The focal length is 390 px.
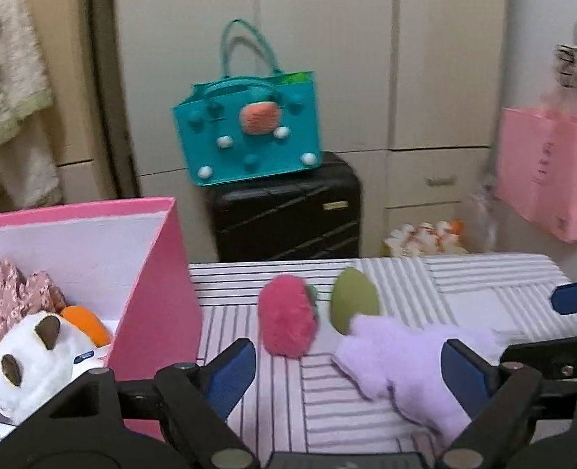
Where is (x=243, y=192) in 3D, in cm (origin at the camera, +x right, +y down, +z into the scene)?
(-9.8, -8.9, 84.0)

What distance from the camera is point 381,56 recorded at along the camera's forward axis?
923 mm

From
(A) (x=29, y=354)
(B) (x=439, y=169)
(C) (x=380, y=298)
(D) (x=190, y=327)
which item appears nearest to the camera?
(A) (x=29, y=354)

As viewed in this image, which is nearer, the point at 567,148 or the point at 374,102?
the point at 567,148

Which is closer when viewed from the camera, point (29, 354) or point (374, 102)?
point (29, 354)

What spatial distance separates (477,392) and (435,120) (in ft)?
3.482

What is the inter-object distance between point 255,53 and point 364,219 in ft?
1.906

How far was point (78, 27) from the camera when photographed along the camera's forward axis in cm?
87.3

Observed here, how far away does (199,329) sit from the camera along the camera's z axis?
0.973 ft

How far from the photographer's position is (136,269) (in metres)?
0.281

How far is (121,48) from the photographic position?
0.826m

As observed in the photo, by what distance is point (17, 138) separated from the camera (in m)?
0.887

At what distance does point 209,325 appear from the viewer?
1.006ft

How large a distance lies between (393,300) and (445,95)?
87.7cm

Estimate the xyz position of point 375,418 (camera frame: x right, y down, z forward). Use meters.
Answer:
(0.052, 0.116, 0.224)

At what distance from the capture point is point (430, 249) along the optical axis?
3.709 ft

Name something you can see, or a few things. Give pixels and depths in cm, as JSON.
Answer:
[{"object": "pink strawberry plush", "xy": [285, 321], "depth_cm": 25.6}, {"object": "panda plush", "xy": [35, 366], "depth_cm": 18.5}, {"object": "pink box", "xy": [151, 277], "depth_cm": 20.0}, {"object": "pink bag", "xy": [546, 171], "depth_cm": 74.0}]

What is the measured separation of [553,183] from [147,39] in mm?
1000
